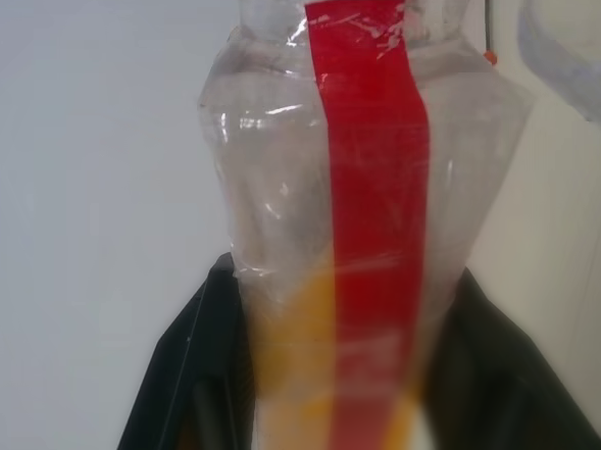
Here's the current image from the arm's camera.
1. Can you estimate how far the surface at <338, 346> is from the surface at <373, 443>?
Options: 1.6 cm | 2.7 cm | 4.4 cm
2.7 cm
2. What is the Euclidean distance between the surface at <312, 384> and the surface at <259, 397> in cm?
1.3 cm.
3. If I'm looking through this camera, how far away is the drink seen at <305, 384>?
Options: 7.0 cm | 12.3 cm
7.0 cm
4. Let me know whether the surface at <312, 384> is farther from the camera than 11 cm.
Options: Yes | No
No
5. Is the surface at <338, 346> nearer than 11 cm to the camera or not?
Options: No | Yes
Yes
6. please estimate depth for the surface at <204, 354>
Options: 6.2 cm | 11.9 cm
6.2 cm
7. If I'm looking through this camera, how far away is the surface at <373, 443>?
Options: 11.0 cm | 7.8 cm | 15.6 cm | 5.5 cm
7.8 cm
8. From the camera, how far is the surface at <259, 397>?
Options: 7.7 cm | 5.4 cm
7.7 cm
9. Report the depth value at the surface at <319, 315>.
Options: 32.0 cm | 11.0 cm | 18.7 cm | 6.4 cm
6.4 cm
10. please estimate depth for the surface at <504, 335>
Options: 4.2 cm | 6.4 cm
6.4 cm
